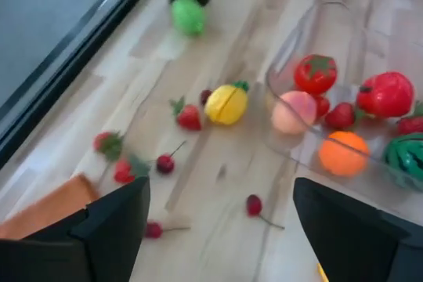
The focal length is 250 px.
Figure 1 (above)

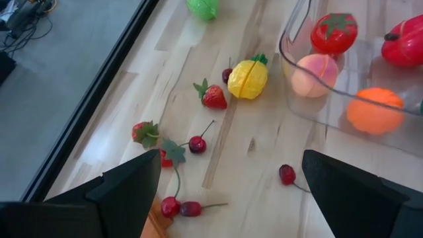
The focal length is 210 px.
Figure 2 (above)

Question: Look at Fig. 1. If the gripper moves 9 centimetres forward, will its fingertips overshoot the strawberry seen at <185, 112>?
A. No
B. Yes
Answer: A

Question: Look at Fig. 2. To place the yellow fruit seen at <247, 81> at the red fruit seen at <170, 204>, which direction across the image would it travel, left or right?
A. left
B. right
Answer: A

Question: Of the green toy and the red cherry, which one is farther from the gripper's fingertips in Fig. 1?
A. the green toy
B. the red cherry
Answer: A

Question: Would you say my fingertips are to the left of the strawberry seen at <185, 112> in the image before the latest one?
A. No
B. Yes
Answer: A

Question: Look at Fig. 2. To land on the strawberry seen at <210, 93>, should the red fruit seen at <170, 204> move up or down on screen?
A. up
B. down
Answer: A

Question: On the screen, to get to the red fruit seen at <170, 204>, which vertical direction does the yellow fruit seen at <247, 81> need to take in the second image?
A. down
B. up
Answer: A

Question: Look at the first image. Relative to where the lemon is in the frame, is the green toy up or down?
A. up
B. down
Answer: B

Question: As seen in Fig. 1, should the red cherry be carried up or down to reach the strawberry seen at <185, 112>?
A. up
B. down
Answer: A

